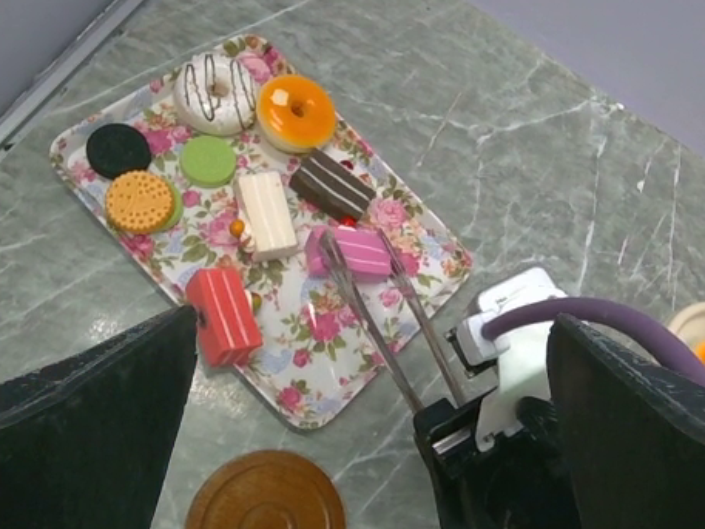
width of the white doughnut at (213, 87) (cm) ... 6
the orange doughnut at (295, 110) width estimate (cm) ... 7
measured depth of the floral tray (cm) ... 47
